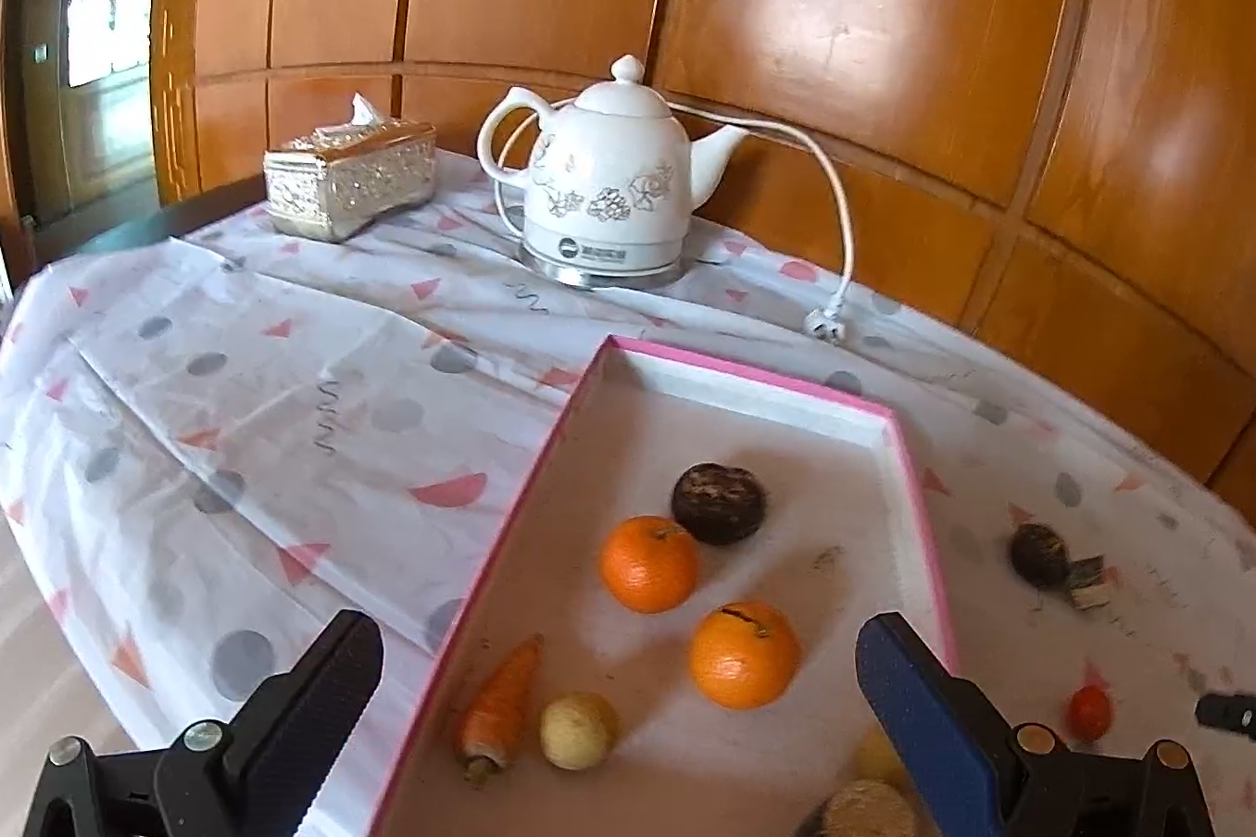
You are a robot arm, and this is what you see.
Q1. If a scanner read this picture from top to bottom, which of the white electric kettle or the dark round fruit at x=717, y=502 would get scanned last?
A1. the dark round fruit

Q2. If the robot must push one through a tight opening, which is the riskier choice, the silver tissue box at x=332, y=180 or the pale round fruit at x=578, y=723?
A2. the silver tissue box

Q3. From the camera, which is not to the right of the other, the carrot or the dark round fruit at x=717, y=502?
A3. the carrot

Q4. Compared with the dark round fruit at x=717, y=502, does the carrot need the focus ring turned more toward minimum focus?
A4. yes

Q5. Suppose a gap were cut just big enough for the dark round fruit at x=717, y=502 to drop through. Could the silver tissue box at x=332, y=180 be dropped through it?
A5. no

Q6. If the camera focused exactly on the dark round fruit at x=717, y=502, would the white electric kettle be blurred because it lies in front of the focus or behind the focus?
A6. behind the focus

